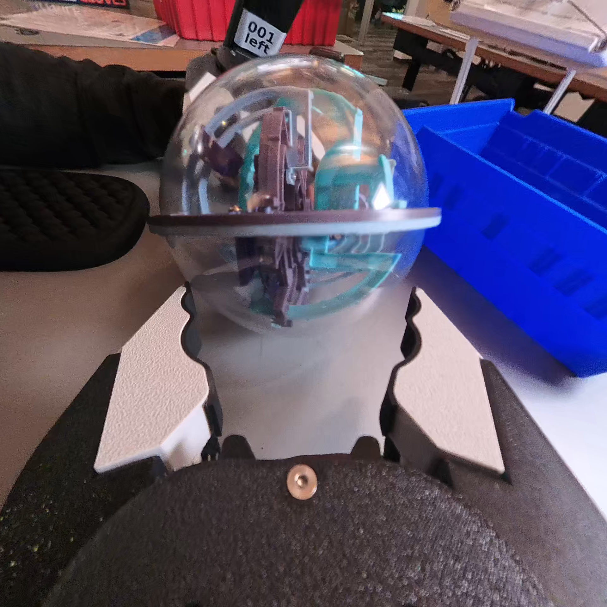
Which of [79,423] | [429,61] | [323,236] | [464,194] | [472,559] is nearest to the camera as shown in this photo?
[472,559]

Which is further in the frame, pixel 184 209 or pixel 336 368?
pixel 336 368

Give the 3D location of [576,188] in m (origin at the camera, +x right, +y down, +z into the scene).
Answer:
(0.329, -0.138, 0.307)

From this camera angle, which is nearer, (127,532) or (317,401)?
(127,532)

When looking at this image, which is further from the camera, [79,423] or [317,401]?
[317,401]

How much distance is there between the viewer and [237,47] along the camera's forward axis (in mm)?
233

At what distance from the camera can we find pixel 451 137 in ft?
1.037

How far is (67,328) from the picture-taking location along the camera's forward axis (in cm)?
19.0

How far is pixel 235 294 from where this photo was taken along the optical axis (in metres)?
0.123

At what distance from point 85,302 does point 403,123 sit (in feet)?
0.826

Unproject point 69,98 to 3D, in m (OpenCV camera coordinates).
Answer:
(-0.236, -0.206, 0.257)

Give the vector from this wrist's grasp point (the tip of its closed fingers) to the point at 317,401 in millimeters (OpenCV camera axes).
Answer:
(10, 84, 28)

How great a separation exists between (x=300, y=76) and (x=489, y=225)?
0.202 metres

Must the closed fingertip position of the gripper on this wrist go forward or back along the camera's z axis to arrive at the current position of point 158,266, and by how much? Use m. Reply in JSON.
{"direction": "forward", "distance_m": 0.082}

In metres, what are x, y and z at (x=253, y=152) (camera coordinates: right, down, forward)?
(-0.022, -0.066, 0.112)

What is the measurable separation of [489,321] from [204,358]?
0.259 meters

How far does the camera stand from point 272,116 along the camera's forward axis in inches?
4.39

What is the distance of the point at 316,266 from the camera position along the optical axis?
0.112 meters

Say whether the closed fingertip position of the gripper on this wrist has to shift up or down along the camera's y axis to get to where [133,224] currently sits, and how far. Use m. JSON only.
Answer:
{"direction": "up", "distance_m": 0.062}

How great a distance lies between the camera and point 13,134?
0.833 feet

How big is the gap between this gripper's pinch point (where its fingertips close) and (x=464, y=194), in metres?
0.187

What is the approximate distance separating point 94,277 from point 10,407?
107mm

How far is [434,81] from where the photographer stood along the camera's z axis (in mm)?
3398

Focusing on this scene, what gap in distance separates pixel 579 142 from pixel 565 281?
0.754ft

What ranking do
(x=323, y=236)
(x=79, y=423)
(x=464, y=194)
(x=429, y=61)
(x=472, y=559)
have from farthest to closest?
1. (x=429, y=61)
2. (x=464, y=194)
3. (x=323, y=236)
4. (x=79, y=423)
5. (x=472, y=559)

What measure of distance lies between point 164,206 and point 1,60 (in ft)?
0.972

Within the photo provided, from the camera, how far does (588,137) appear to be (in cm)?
28.8
